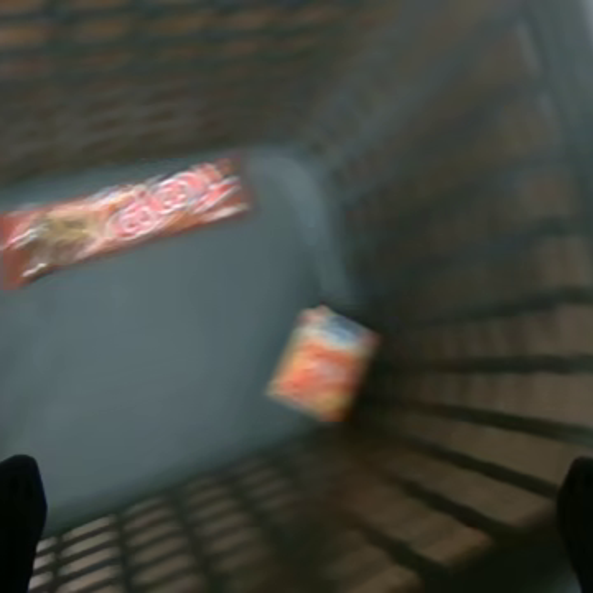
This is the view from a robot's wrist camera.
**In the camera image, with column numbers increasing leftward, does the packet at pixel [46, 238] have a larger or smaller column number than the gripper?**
larger

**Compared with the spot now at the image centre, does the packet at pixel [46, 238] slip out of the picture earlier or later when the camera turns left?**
later

